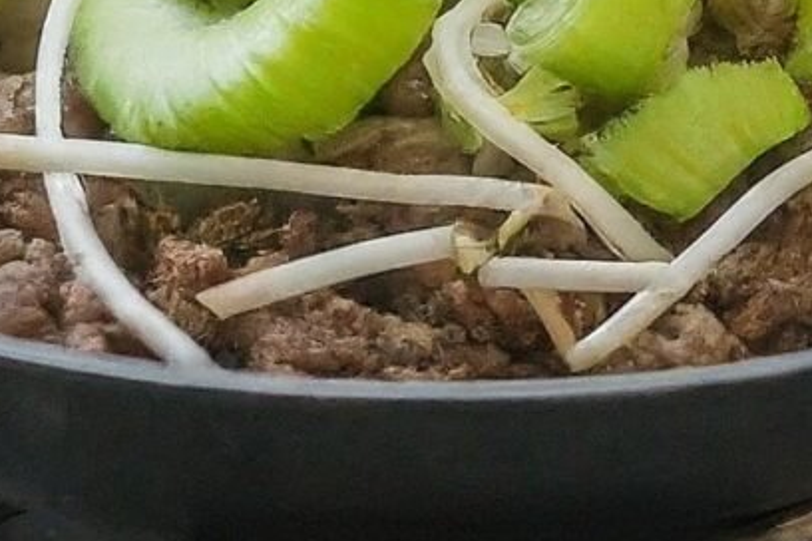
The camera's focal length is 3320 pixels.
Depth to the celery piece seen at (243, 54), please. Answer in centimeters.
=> 36.9 cm
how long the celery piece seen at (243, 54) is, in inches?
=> 1.5 in
